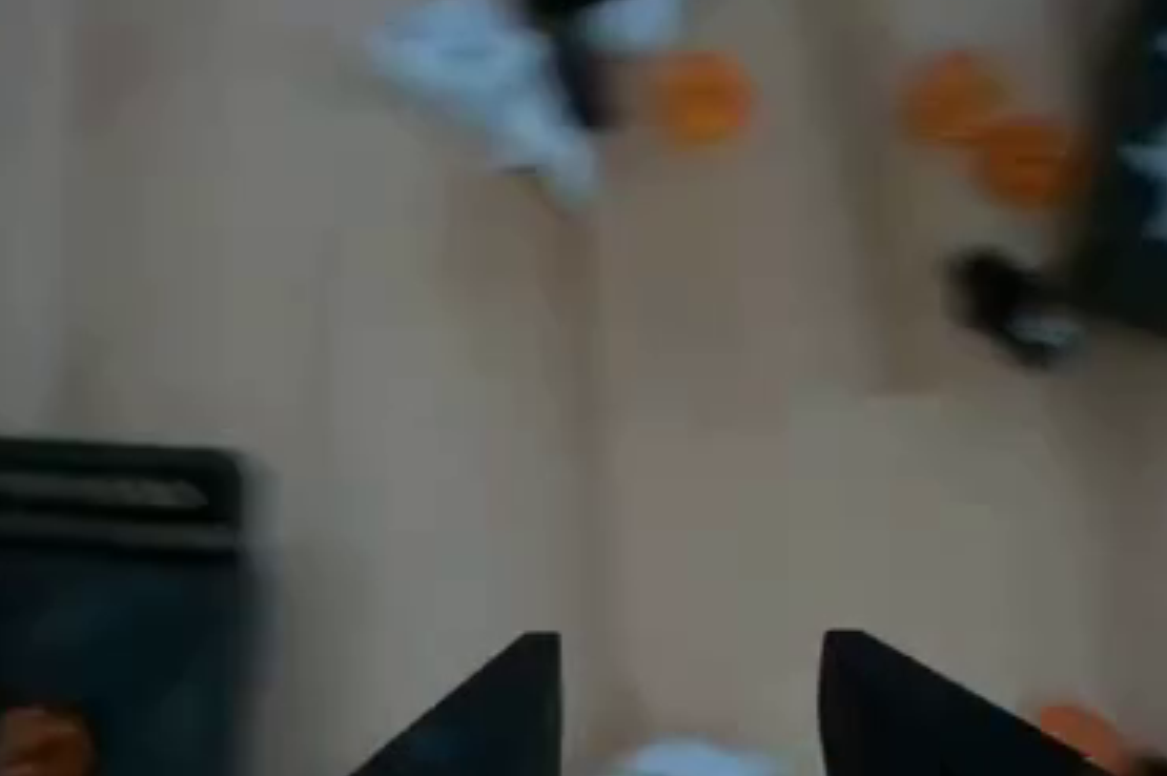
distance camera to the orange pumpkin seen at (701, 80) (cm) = 28.1
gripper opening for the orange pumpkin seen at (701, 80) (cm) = 2.6
